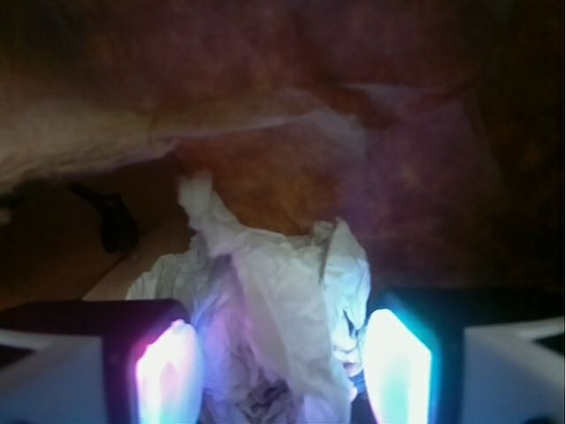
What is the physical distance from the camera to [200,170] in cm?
8.7

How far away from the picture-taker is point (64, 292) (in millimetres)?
81

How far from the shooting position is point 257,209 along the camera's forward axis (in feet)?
0.29
